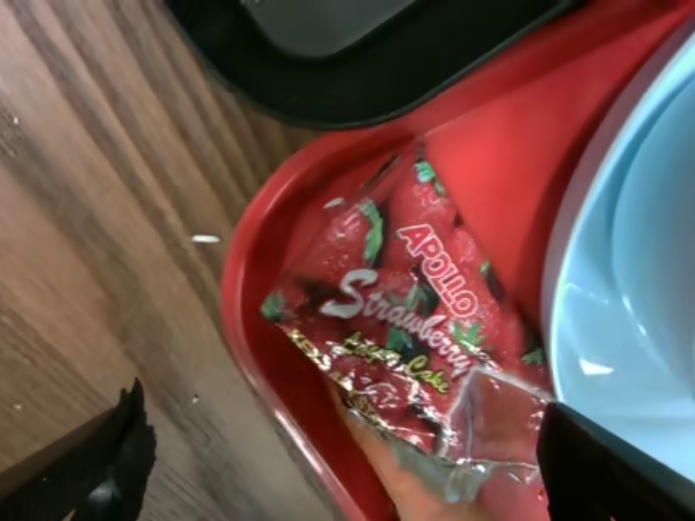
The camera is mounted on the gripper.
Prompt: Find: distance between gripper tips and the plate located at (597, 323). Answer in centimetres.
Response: 9.9

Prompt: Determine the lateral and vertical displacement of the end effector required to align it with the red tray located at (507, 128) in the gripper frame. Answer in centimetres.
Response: right 4.5; up 4.9

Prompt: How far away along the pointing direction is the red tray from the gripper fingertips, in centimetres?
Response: 6.0

